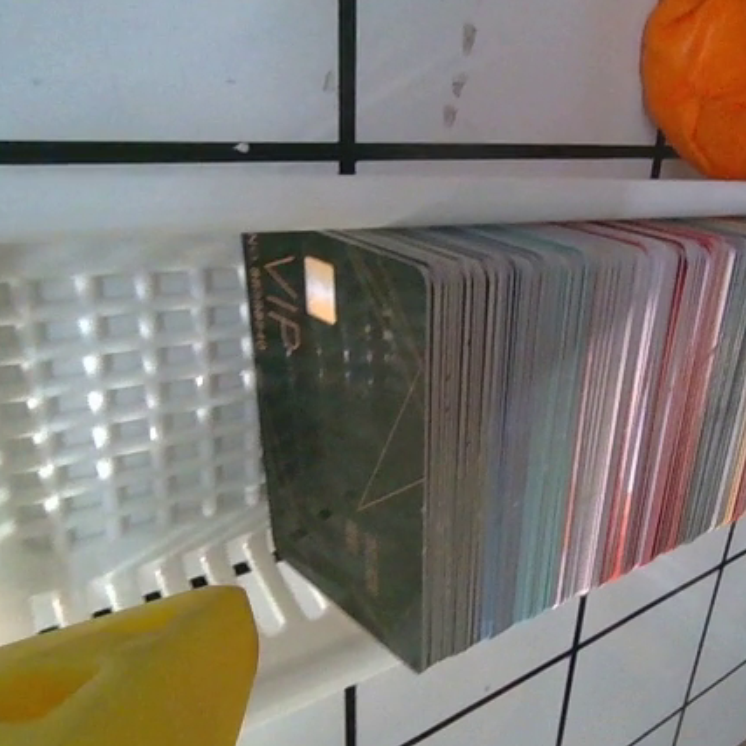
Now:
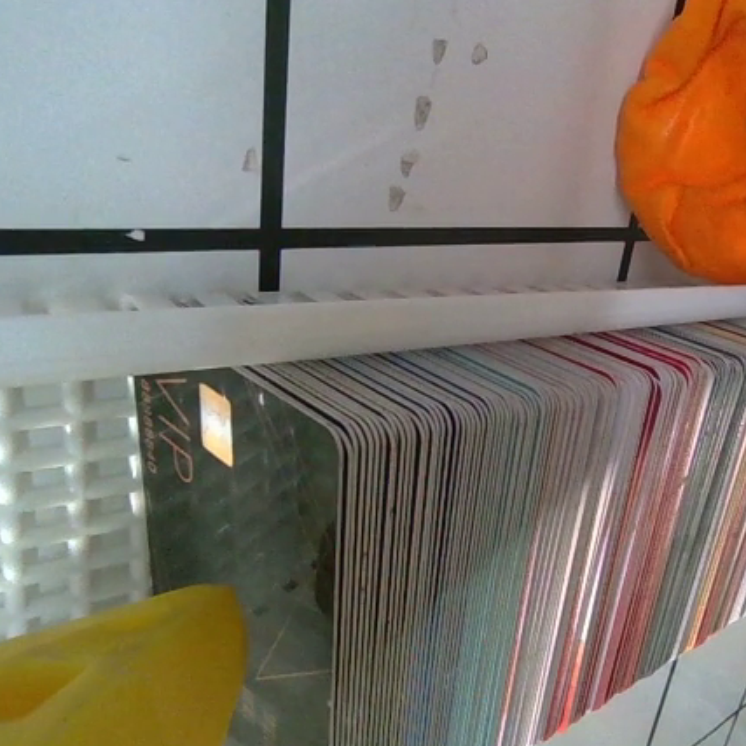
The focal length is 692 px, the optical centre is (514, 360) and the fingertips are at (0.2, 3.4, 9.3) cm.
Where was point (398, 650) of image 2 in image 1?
[476, 470]
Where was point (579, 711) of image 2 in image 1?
[629, 563]
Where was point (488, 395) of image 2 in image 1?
[542, 252]
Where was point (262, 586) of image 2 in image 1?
[364, 424]
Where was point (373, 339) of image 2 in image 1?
[443, 211]
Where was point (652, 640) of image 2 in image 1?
[692, 503]
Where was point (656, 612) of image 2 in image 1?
[694, 476]
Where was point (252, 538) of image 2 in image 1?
[354, 384]
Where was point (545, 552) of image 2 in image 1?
[594, 397]
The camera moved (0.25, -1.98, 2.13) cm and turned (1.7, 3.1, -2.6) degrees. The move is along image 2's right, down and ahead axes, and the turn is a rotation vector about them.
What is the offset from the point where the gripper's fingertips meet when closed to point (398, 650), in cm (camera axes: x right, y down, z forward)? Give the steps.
In image 1: (476, 470)
Lens distortion: small
With the camera's turn undone = (476, 470) rotated by (-1.7, -3.1, 2.6) degrees = (433, 489)
Parallax in y = 489 − 650 = -161 px
Pixels from centre = 489 − 360 = 129 px
Depth = (focal length × move down − pixels from centre × move ahead) / parallax = (692 × (-1.98) − 129 × 2.13) / (-161) = (-1370.16 − 274.77) / (-161) = -1644.93 / (-161) = 10.2 cm
Right of the camera = (x − centre x) × depth / focal length = (398 − 514) × 10.2 / 692 = -1.7 cm
Down from the camera = (y − centre y) × depth / focal length = (650 − 360) × 10.2 / 692 = 4.3 cm
From the fingertips = (right, down, depth) − fingertips = (-1.7, 4.3, 10.2) − (0.2, 3.4, 9.3) = (-1.9, 0.9, 0.9) cm
Would closing now pinch that exact spot? maybe
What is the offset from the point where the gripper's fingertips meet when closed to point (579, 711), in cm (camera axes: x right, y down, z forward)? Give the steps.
In image 1: (629, 563)
Lens distortion: small
With the camera's turn undone = (629, 563) rotated by (-1.7, -3.1, 2.6) degrees = (582, 588)
Parallax in y = 588 − 711 = -123 px
Pixels from centre = 588 − 360 = 228 px
Depth = (focal length × move down − pixels from centre × move ahead) / parallax = (692 × (-1.98) − 228 × 2.13) / (-123) = (-1370.16 − 485.64) / (-123) = -1855.8 / (-123) = 15.1 cm
Right of the camera = (x − centre x) × depth / focal length = (579 − 514) × 15.1 / 692 = 1.4 cm
Down from the camera = (y − centre y) × depth / focal length = (711 − 360) × 15.1 / 692 = 7.7 cm
From the fingertips = (right, down, depth) − fingertips = (1.4, 7.7, 15.1) − (0.2, 3.4, 9.3) = (1.2, 4.3, 5.8) cm
Would closing now pinch that exact spot? no
